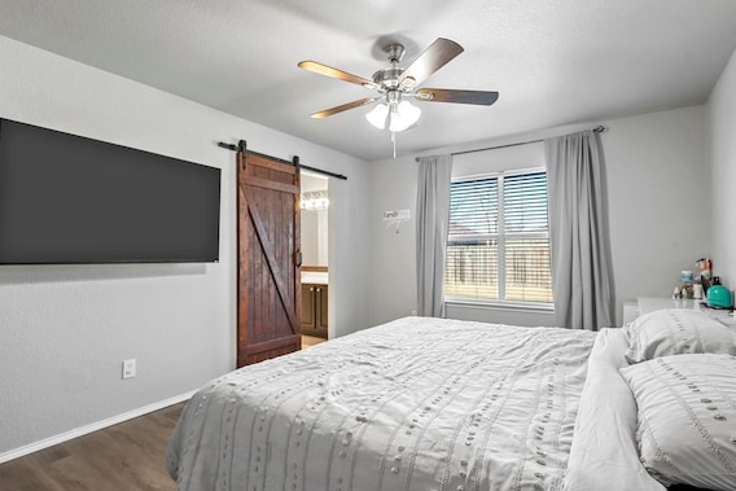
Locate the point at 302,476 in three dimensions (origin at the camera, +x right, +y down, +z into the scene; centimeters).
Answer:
(-22, 76, 124)

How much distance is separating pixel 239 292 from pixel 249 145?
57.2 inches

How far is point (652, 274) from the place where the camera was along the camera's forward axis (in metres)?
3.55

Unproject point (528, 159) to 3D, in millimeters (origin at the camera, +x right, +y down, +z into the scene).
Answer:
(1777, -949, 4175)

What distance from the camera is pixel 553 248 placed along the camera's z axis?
3.92 m

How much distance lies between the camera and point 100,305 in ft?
8.76

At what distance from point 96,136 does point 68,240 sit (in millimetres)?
787

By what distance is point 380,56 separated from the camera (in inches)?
97.4

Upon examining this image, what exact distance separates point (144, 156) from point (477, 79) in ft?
8.40

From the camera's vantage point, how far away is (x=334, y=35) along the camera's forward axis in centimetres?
227

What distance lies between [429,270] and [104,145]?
341 centimetres

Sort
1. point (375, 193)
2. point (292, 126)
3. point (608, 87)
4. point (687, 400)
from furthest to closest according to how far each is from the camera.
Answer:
point (375, 193) > point (292, 126) > point (608, 87) > point (687, 400)

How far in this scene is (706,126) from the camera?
10.7 ft

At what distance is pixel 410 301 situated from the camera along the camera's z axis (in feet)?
16.2

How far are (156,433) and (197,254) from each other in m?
1.35

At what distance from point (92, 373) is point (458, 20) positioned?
10.8 feet

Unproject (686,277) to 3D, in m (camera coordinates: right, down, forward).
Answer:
(2.73, 0.28, 3.23)

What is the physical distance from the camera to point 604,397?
1.24 metres

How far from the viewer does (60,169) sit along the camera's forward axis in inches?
93.3

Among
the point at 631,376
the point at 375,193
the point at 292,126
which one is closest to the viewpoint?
the point at 631,376

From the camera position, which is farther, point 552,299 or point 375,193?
point 375,193

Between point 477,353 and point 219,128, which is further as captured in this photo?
point 219,128

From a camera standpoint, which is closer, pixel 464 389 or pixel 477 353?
pixel 464 389
